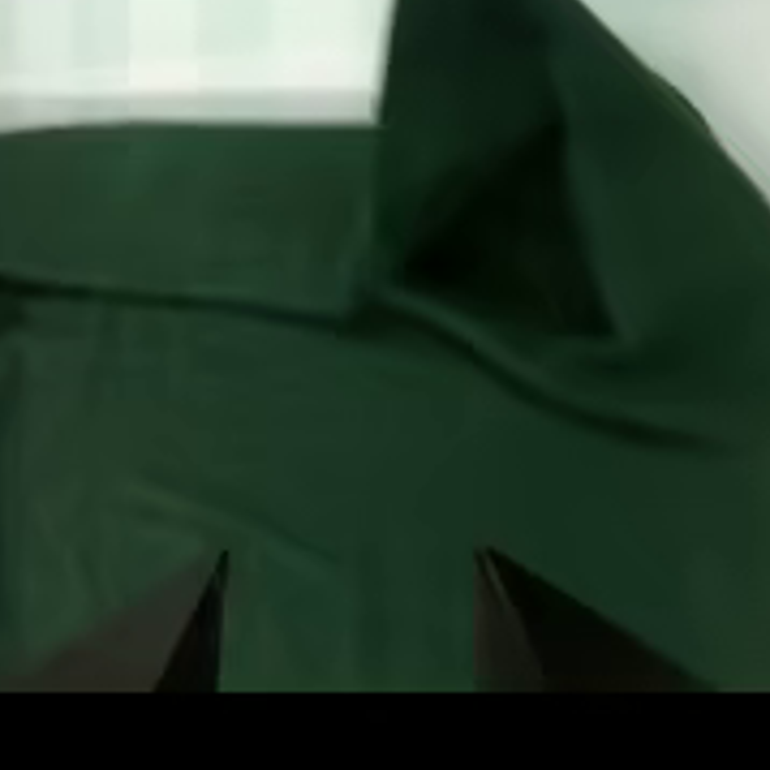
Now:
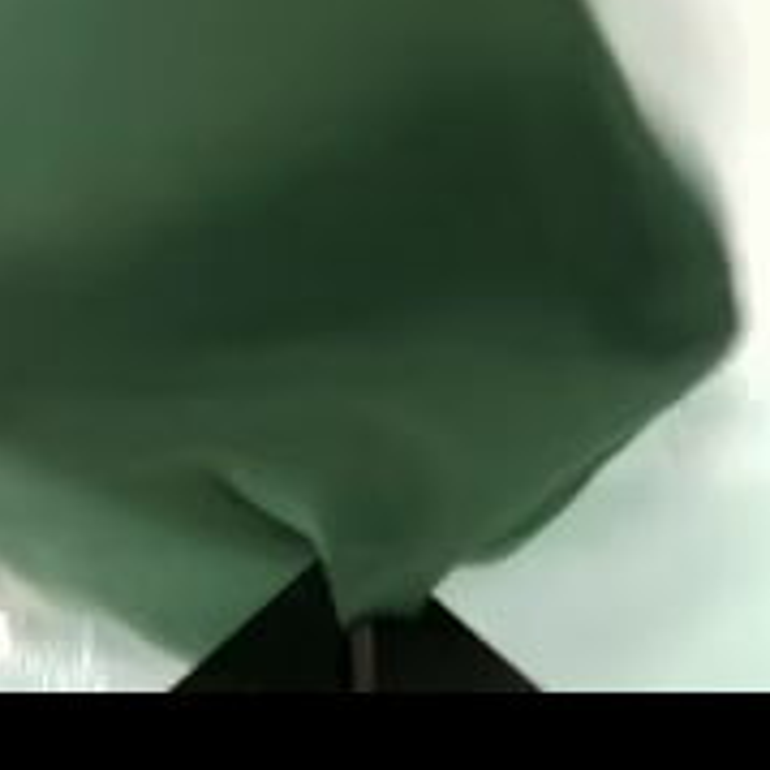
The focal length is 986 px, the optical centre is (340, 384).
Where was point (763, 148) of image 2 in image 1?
out of view
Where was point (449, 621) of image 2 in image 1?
on the gripper
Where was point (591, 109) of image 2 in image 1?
out of view
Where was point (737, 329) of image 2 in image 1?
out of view
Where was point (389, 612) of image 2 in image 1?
on the gripper
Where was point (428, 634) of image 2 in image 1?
on the gripper
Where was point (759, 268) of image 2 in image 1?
out of view
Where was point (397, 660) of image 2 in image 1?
on the gripper
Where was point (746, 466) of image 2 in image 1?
out of view
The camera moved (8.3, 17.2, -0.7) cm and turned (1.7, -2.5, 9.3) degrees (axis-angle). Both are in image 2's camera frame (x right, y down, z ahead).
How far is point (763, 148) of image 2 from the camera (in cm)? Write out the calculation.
Same point in image 1: out of view, so can't triangulate
Depth by eye ~ 22.8 cm
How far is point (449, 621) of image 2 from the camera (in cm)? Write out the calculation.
Same point in image 1: it moves with the camera, so can't triangulate
Depth by eye ~ 15.6 cm
